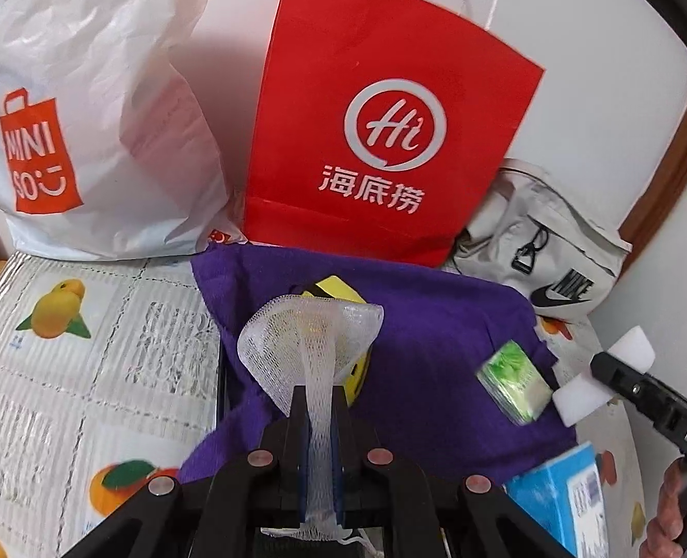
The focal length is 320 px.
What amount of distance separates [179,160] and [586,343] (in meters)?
0.62

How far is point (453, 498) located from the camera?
60mm

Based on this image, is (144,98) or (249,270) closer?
(144,98)

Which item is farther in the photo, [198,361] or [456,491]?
[198,361]

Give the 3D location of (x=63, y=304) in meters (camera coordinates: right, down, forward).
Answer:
(-0.240, 0.014, 0.195)

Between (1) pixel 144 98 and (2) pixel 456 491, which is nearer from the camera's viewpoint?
(2) pixel 456 491

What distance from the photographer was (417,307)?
1.048ft

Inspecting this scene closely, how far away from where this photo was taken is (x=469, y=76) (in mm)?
208

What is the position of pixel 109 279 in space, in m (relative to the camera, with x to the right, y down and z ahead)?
(-0.209, -0.005, 0.229)

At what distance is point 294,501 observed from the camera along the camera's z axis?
5.8cm

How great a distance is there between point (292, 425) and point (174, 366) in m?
0.16

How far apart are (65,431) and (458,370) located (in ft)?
1.10

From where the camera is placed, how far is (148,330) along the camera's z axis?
0.21 meters

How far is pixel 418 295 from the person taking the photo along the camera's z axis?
0.32 meters

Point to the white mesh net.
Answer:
(312, 338)

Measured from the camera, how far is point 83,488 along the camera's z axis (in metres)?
0.12

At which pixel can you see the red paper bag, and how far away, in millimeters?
(389, 111), 231 millimeters

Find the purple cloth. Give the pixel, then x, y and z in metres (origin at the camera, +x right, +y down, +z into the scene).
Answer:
(451, 328), at (0.114, 0.050, 0.317)

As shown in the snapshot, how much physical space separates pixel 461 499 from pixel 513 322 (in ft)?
1.07

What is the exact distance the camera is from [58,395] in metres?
0.15
